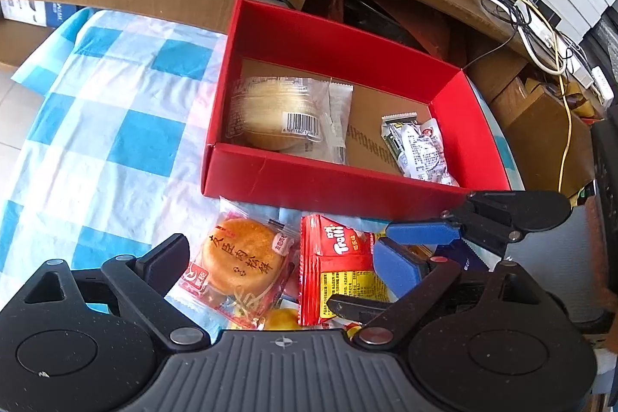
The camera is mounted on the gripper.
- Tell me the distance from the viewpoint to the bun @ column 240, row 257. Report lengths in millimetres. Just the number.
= 195
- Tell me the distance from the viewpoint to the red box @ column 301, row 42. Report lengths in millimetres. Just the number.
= 326
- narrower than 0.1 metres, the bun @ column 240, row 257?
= yes
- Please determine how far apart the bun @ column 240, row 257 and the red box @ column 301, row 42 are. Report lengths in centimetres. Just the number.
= 23.6
